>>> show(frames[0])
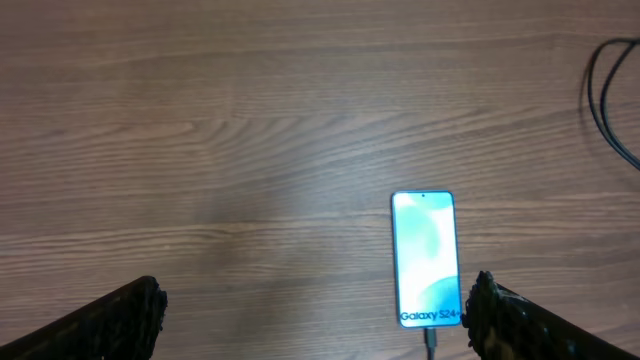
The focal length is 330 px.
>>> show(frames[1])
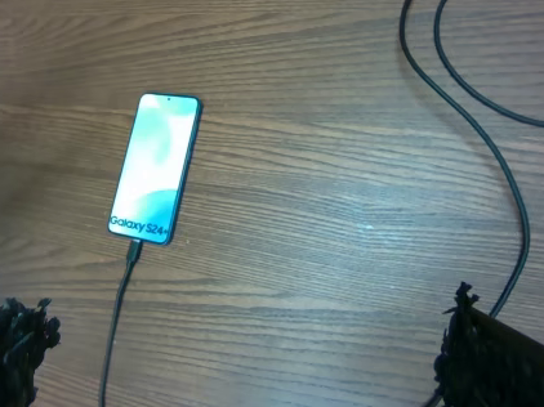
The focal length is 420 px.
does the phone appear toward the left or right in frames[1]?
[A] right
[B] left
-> [B] left
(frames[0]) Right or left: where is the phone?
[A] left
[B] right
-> [B] right
